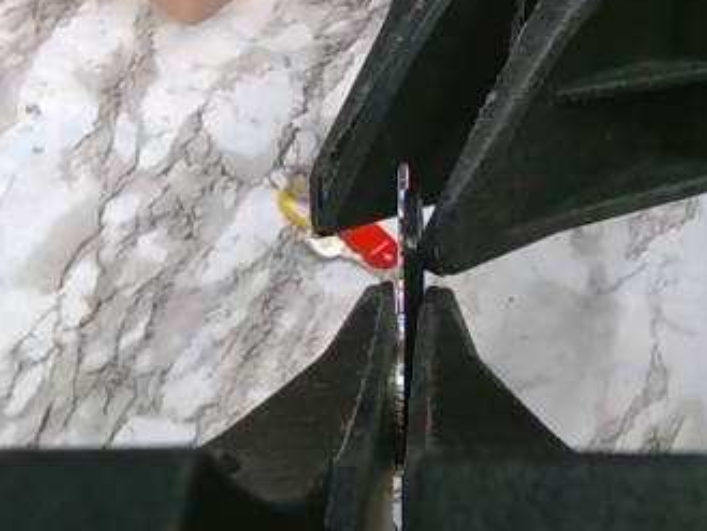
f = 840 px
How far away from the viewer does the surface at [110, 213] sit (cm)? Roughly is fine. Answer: 42 centimeters
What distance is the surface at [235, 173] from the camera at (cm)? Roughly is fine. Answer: 44 centimeters
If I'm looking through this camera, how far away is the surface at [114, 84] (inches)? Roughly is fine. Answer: 18 inches
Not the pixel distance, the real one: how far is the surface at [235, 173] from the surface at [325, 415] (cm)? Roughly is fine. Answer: 36 centimeters
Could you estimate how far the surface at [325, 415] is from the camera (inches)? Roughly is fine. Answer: 4 inches
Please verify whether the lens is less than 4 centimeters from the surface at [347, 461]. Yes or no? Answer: no
